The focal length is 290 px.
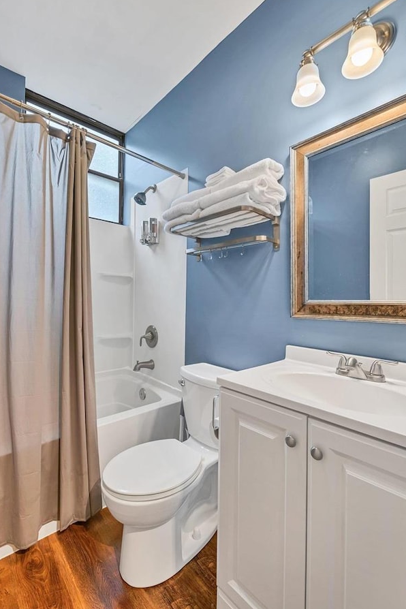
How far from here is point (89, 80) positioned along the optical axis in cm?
207

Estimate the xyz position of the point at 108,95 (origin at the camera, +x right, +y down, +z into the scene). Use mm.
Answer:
(-713, -1580, 2216)

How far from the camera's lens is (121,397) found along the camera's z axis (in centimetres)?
247

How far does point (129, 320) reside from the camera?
2608 millimetres

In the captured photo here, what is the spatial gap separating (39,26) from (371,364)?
2.47 metres

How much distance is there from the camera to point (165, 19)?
5.33 feet

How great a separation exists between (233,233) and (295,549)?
1.41m

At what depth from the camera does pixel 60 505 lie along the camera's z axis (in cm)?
145

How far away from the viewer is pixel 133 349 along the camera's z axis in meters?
2.61

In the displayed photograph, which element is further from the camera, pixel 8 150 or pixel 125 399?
pixel 125 399

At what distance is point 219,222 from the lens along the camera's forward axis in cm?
149

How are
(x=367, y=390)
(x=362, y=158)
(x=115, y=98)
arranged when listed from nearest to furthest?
(x=367, y=390)
(x=362, y=158)
(x=115, y=98)

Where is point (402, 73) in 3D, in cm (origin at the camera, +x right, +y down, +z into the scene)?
(70, -81, 103)

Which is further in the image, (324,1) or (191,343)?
(191,343)

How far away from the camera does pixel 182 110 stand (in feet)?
6.74

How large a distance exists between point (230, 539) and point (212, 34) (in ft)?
8.16

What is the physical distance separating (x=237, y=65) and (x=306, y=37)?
1.47 feet

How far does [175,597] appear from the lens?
1133mm

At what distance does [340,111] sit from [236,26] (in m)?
0.98

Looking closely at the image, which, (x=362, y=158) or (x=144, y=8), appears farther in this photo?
(x=144, y=8)

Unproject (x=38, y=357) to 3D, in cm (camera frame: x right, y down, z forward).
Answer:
(-81, 26, 141)

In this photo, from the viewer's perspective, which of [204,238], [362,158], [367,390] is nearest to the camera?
[367,390]

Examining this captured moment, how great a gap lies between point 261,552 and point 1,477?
122 cm
